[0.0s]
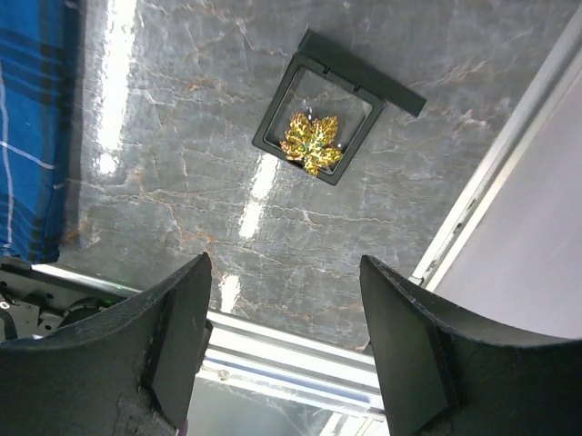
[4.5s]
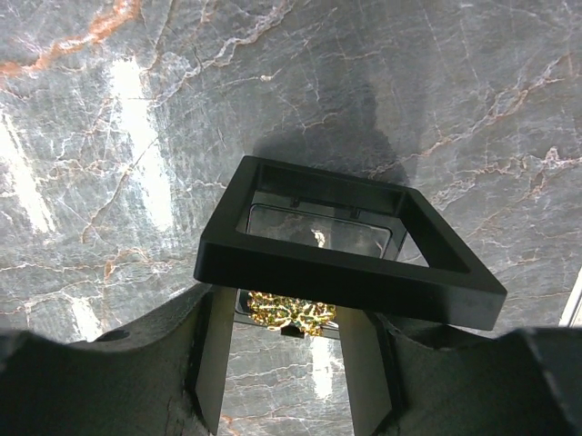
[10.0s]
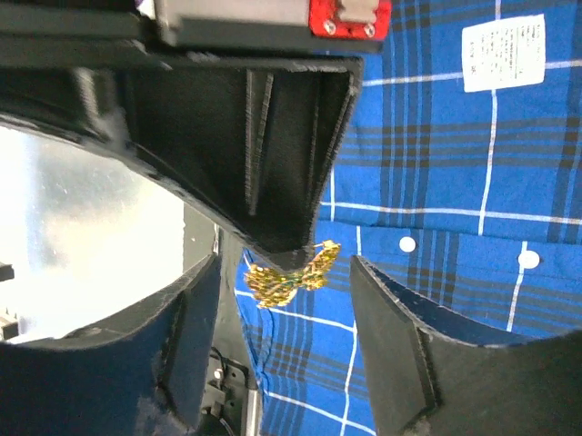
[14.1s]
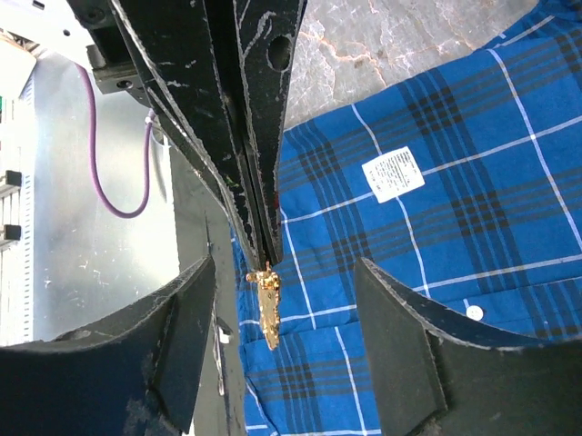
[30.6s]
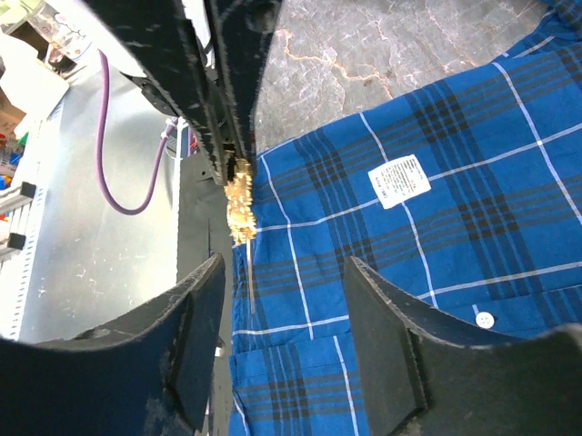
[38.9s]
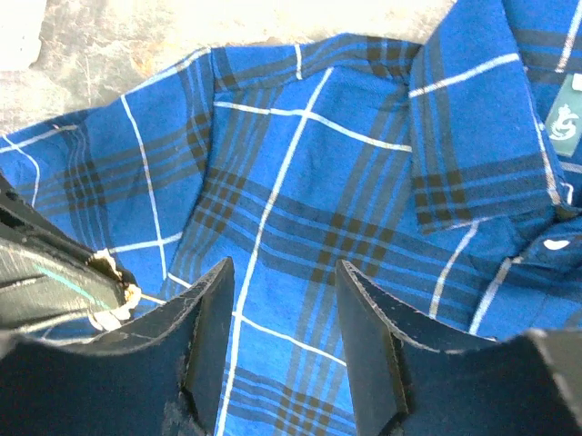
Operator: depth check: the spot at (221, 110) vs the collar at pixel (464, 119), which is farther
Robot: The spot at (221, 110)
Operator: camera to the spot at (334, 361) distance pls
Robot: 8.9in
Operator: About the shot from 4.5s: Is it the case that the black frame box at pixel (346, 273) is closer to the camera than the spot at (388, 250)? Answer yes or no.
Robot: Yes
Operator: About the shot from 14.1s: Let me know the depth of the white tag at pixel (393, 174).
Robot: 13.8in
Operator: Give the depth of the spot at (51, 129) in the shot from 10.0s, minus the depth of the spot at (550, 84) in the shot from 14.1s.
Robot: -8.6in
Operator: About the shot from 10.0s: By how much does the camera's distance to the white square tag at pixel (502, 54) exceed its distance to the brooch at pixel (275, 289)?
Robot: 3.8in
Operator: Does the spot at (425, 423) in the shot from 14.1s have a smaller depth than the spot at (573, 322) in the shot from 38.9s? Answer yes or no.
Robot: Yes
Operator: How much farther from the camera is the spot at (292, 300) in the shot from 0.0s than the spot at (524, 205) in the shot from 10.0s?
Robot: 2.8in
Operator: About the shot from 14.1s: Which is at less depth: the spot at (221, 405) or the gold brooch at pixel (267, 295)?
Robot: The gold brooch at pixel (267, 295)
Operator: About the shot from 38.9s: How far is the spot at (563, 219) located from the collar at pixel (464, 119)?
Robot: 2.7in
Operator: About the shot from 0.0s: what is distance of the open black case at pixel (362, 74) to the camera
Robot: 9.2in
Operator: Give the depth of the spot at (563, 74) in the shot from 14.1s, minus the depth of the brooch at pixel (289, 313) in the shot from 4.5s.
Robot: 5.5in
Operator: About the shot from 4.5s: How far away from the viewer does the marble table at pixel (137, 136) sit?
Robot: 5.4in
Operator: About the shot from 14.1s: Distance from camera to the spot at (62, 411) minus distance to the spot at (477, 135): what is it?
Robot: -10.4in
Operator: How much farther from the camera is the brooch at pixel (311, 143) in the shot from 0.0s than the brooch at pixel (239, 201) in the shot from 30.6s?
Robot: 4.1in
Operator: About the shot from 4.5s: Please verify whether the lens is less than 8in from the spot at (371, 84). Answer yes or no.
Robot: Yes
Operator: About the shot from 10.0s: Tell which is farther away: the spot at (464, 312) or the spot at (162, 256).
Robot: The spot at (162, 256)
